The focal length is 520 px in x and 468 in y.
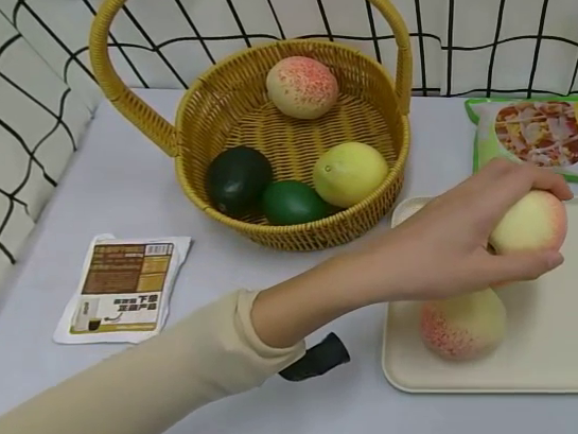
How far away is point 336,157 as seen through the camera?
0.485 m

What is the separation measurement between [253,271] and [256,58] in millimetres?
267

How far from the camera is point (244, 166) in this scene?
0.529 meters

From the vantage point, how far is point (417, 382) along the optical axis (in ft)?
1.482

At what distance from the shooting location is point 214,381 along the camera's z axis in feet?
1.052

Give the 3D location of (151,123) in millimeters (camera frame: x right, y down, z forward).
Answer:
(-118, -95, 522)

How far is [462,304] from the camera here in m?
0.422

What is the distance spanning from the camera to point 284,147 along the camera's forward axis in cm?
61.5

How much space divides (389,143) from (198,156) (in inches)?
7.91

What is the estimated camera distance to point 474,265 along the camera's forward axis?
1.031 ft

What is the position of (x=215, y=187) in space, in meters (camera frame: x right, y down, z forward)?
(-0.064, -0.031, 0.526)

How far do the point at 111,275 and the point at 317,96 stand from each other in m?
0.279

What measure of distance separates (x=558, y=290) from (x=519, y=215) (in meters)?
0.176

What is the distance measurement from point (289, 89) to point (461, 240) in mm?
323

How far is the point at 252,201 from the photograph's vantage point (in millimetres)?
531

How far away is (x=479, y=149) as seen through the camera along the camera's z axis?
53.4cm

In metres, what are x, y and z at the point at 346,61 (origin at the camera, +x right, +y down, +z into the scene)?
(0.063, -0.197, 0.592)

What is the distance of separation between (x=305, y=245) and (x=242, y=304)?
0.198 meters
